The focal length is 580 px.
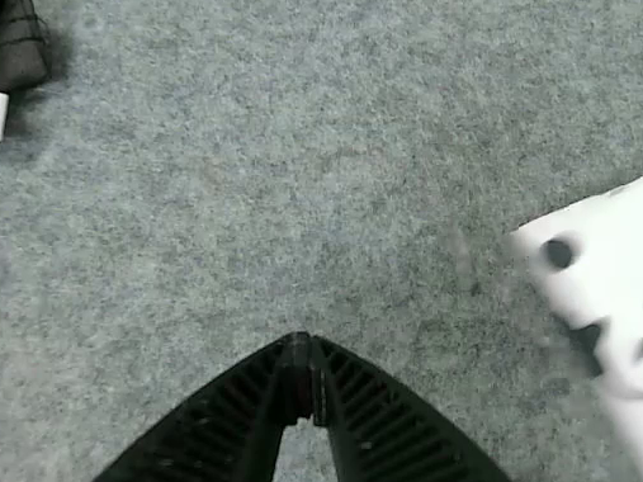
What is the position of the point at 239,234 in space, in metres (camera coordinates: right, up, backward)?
(-0.025, 0.002, -0.175)

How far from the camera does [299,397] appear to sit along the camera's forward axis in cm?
11.8

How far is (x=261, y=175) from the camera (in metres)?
0.182

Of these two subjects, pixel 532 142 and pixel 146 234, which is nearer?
pixel 146 234

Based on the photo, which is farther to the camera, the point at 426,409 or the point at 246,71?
the point at 246,71

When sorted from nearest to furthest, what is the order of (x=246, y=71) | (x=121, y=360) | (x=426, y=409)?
1. (x=426, y=409)
2. (x=121, y=360)
3. (x=246, y=71)

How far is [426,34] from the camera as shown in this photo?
205mm

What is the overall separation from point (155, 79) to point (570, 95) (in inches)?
5.58

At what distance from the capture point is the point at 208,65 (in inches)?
7.54

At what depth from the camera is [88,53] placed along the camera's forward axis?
0.188 m

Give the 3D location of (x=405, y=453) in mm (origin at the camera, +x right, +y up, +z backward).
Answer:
(13, -34, -91)

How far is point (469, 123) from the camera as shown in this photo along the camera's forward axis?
196 mm

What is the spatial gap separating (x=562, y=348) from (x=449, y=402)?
1.57 inches

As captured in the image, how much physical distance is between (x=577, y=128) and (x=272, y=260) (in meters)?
0.116

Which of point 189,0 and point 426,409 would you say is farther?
point 189,0

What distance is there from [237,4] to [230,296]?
4.00 inches

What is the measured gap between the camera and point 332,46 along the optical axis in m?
0.199

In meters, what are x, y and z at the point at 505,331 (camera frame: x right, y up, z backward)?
(0.056, -0.028, -0.174)

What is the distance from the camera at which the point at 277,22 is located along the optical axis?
0.200m

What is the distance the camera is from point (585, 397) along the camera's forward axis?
0.560 feet

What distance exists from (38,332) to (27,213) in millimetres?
35

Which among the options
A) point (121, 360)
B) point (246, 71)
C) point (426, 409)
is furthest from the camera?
point (246, 71)

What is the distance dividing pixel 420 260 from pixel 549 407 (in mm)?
57
